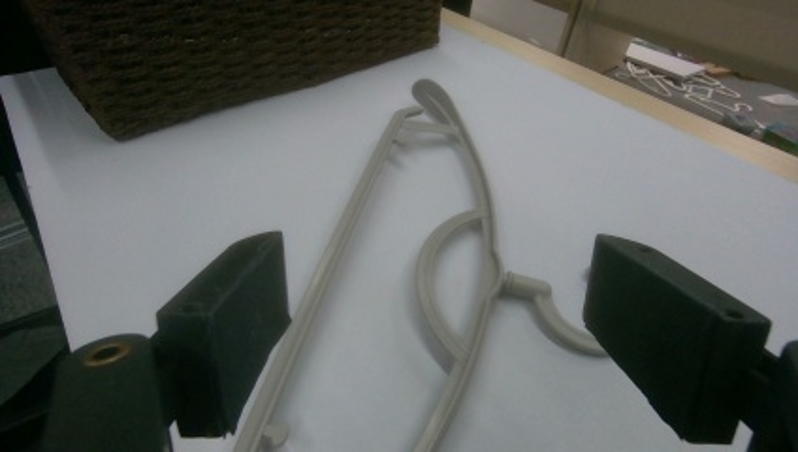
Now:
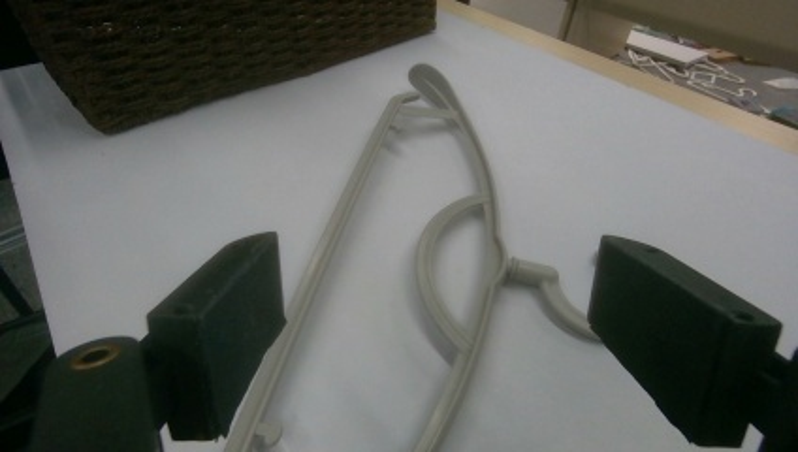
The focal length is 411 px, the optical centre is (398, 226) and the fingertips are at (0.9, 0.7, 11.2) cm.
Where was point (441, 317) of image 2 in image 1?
[439, 327]
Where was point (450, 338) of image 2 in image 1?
[448, 347]
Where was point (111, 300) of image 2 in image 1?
[122, 300]
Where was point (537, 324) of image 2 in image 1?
[531, 337]
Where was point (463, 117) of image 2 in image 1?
[464, 132]
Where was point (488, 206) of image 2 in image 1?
[486, 221]
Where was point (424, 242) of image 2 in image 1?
[424, 254]
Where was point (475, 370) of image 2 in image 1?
[471, 379]
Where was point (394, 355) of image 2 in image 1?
[394, 363]
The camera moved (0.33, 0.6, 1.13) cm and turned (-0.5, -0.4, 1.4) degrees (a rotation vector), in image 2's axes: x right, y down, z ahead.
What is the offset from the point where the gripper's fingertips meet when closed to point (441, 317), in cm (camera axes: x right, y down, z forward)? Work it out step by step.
Same point in image 1: (439, 327)
Lens distortion: small
Without the rotation = (439, 327) rotated by (0.5, 0.4, -1.4) degrees = (444, 322)
Disparity in y = 322 - 317 = 5 px, too small to triangulate
Depth by eye ≈ 20.7 cm
Right of the camera = (x - centre x) · depth / focal length = (441 - 398) · 20.7 / 411 = 2.2 cm
Down from the camera = (y - centre y) · depth / focal length = (317 - 226) · 20.7 / 411 = 4.6 cm
Offset = (right, down, depth) - fingertips = (2.2, 4.6, 20.7) - (0.9, 0.7, 11.2) = (1.3, 3.9, 9.5) cm
Between the fingers? no
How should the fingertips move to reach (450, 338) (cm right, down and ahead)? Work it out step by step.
Same point in image 1: (448, 347)
Lens distortion: small
Without the rotation = (448, 347) rotated by (0.5, 0.4, -1.4) degrees = (454, 342)
Disparity in x = 454 - 450 = 4 px, too small to triangulate
Depth by eye ≈ 20.1 cm
Right of the camera = (x - centre x) · depth / focal length = (450 - 398) · 20.1 / 411 = 2.5 cm
Down from the camera = (y - centre y) · depth / focal length = (338 - 226) · 20.1 / 411 = 5.5 cm
Offset = (right, down, depth) - fingertips = (2.5, 5.5, 20.1) - (0.9, 0.7, 11.2) = (1.6, 4.8, 8.9) cm
Between the fingers? no
